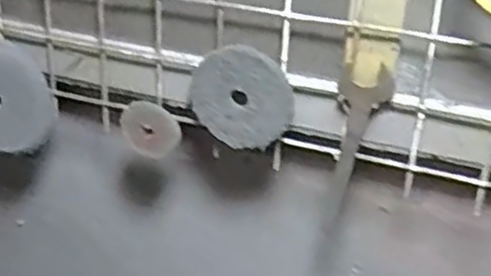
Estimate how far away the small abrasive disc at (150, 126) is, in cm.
61.9
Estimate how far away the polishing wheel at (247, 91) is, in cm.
57.0
